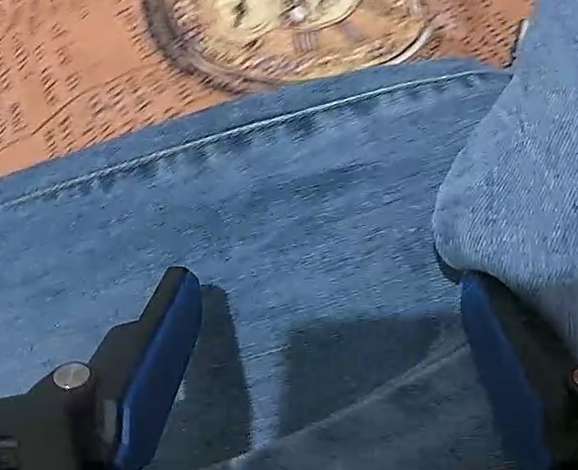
How far off is pixel <20, 202> from whoever took this picture? (Unit: meters)

About 0.16 m.

Find the distance between pixel <377, 214> and the camera. (Unit: meters)

About 0.15 m.

Judge whether pixel <111, 231> lies more than 0.087 m away from the camera. Reply YES or NO.

YES.

Let me know the depth of pixel <152, 49>. (Unit: meters)

About 0.20 m.

Compute the depth of pixel <275, 335> in camera coordinates. (Unit: meters)

About 0.14 m.

Which one's nearer, pixel <453, 125> or pixel <255, 341>?

Pixel <255, 341>.

